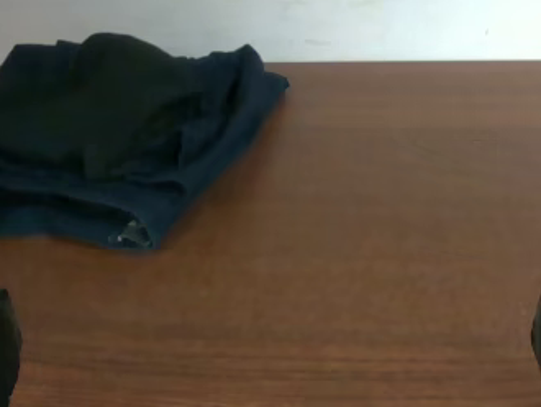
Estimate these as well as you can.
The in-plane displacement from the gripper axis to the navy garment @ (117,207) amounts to 4.3 in left and 5.2 in down.
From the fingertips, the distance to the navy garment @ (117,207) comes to 11.1 in.
